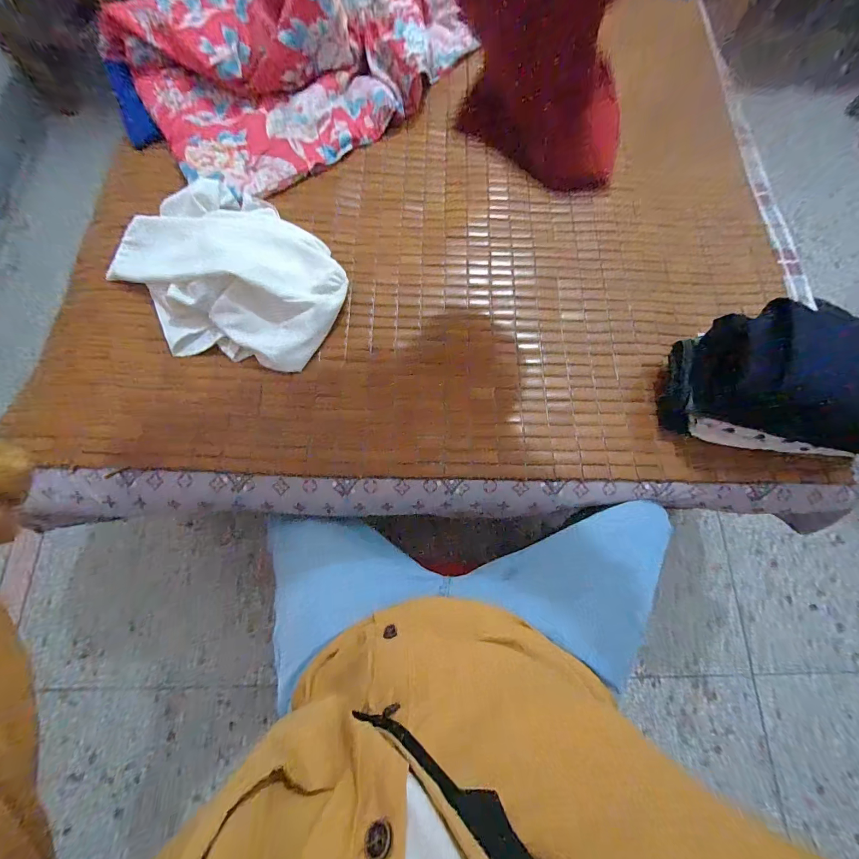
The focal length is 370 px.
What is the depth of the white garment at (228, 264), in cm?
62.4
